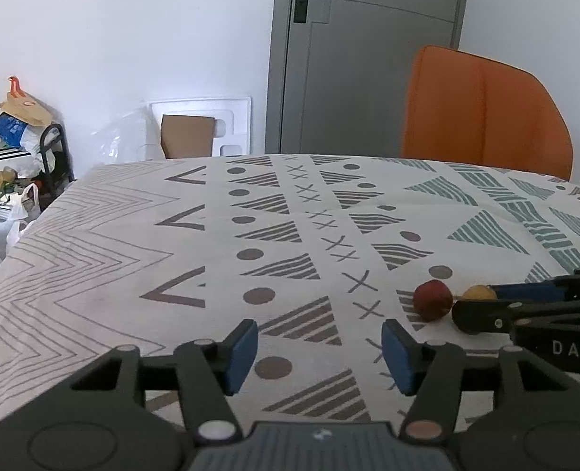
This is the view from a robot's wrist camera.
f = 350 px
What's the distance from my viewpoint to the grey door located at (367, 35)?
134.9cm
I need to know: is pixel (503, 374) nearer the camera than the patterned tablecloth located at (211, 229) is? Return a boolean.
True
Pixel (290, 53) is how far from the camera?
137.1cm
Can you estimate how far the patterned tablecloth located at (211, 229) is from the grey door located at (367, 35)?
144.5cm
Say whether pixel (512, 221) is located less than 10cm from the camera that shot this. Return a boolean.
False
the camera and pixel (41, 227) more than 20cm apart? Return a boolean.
True
